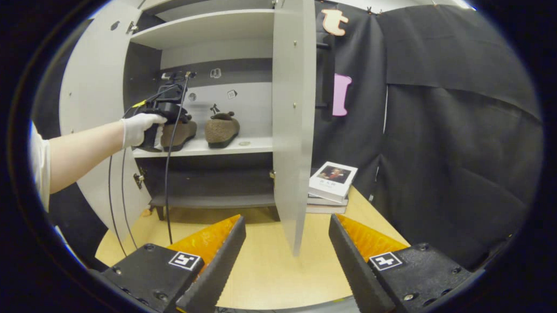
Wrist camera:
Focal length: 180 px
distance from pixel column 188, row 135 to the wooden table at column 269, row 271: 515 millimeters
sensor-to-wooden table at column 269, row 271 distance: 374 millimeters
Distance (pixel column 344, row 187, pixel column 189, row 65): 885 millimeters
